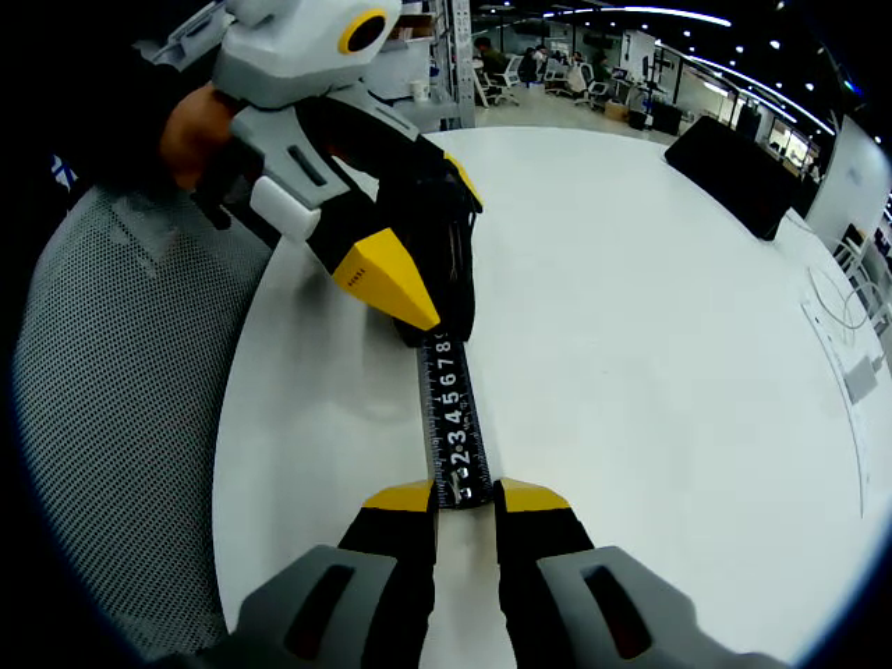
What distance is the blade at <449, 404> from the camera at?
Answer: roughly 13.3 cm
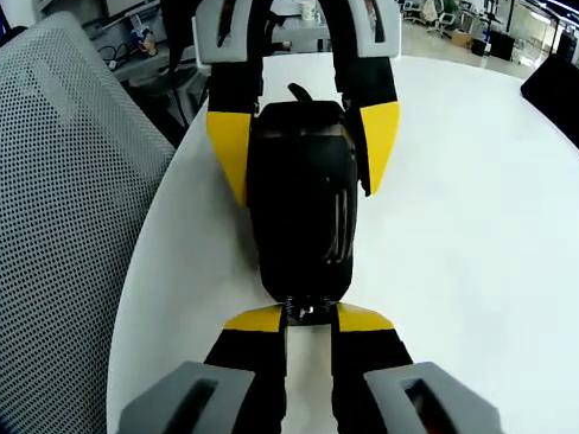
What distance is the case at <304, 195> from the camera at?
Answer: roughly 9.1 cm
